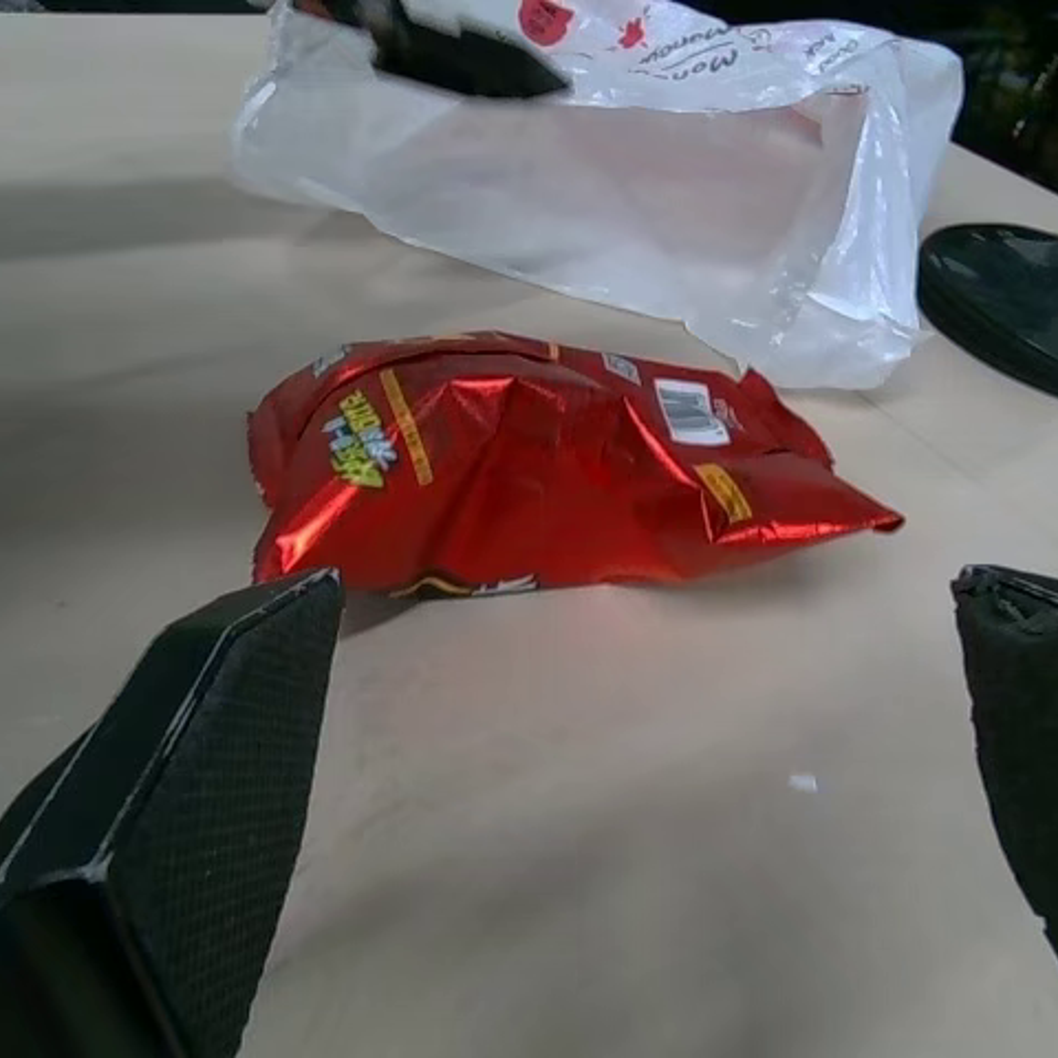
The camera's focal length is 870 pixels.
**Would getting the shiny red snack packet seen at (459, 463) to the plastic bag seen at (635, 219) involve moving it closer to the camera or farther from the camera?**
Farther

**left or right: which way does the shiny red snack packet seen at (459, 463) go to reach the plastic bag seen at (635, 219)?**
Right

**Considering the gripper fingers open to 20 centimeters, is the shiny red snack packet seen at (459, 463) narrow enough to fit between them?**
Yes

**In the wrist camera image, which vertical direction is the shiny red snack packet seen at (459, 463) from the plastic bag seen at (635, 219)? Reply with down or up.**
Down

